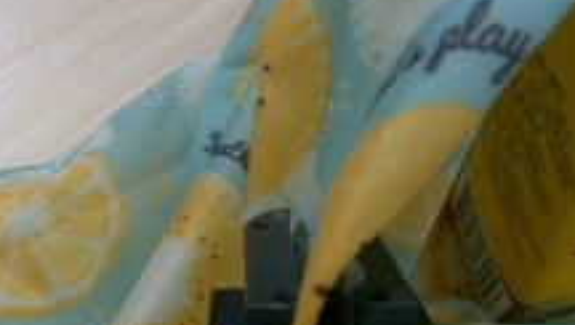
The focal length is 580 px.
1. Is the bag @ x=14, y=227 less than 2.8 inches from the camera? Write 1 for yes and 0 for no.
0
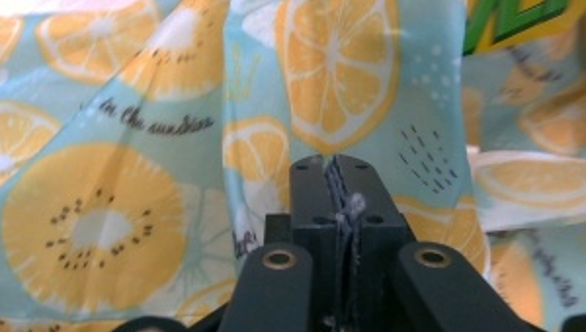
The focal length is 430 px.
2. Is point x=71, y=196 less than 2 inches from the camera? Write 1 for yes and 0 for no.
0
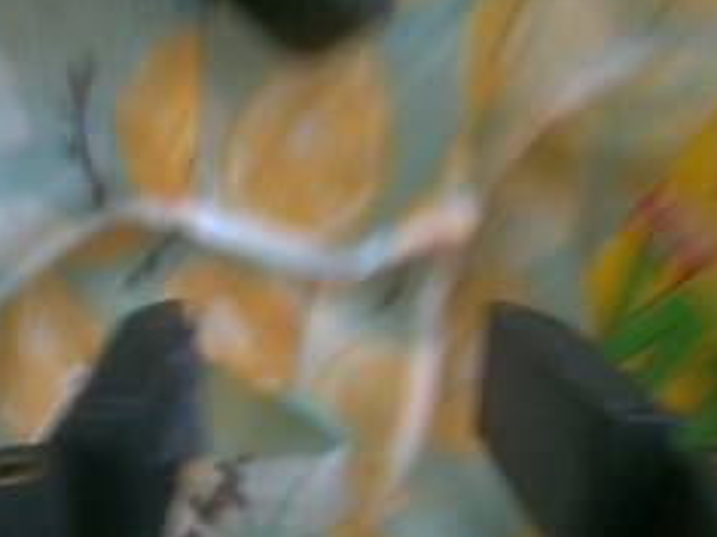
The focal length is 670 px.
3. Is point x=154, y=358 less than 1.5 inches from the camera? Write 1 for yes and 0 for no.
0
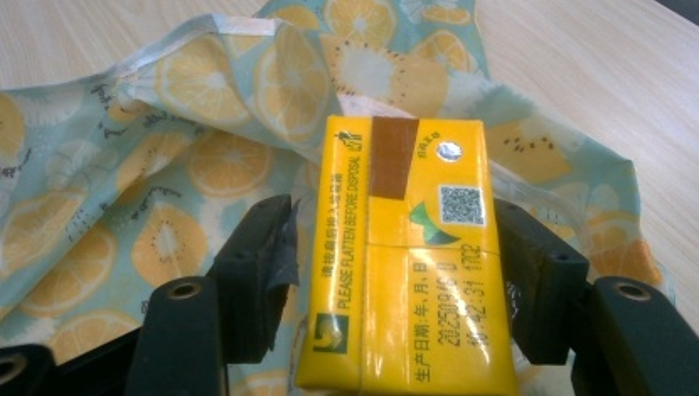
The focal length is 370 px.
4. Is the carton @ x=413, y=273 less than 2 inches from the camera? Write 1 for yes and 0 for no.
0
